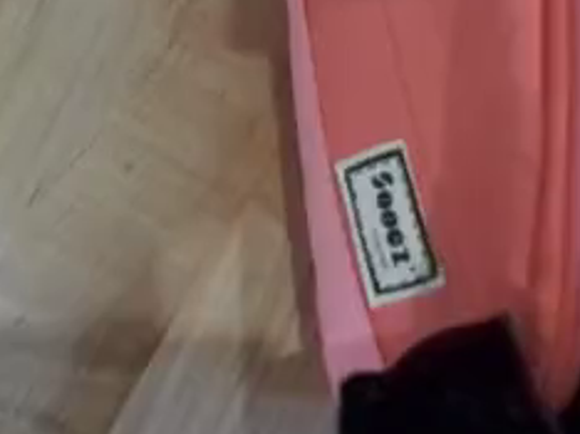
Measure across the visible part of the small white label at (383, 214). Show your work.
Physical size ≈ 3.6 cm
Edges: (366, 152), (407, 295)
Size in the image = √((407 − 366)² + (295 − 152)²) = 149 px
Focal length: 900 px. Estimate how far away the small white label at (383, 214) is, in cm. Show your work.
Depth = focal length × physical size / size in the image = 900 × 3.6 / 149 = 21.7 cm
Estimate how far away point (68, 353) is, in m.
0.229
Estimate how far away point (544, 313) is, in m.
0.176
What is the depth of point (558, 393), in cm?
17.4
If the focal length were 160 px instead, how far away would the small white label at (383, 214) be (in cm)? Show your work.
Depth = focal length × physical size / size in the image = 160 × 3.6 / 149 = 3.9 cm
